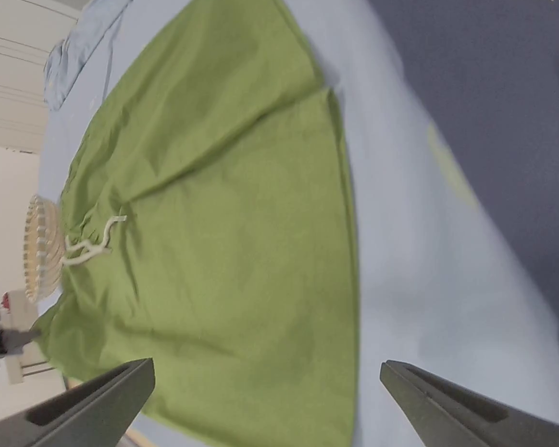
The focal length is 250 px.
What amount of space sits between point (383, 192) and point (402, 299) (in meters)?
0.055

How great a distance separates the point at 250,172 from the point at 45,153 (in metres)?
1.205

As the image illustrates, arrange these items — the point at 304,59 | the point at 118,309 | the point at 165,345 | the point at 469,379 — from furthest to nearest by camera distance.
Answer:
the point at 118,309 → the point at 165,345 → the point at 304,59 → the point at 469,379

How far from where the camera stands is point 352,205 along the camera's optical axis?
135mm

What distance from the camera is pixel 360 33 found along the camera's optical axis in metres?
0.138

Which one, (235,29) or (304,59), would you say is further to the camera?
(235,29)

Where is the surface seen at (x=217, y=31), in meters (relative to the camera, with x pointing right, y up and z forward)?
(-0.060, 0.197, 0.215)

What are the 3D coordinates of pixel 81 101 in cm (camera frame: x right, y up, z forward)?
(-50.9, 33.1, 50.3)

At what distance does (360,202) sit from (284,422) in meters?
0.154

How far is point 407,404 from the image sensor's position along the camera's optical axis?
6.7cm

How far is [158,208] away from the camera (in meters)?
0.238

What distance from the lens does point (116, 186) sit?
23.7cm

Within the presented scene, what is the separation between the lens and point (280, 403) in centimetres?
14.5

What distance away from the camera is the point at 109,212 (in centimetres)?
26.5

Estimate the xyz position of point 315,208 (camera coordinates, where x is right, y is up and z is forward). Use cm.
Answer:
(2.1, 0.9, 14.7)

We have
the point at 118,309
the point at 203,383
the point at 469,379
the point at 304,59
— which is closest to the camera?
the point at 469,379

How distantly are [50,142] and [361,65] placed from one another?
118.2 centimetres

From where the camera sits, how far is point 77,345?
277 mm

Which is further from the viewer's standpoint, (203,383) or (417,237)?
(203,383)

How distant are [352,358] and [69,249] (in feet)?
1.577

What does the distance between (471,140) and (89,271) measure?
0.472 m

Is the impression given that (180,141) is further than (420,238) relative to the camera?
Yes

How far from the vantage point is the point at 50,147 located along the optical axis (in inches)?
28.80
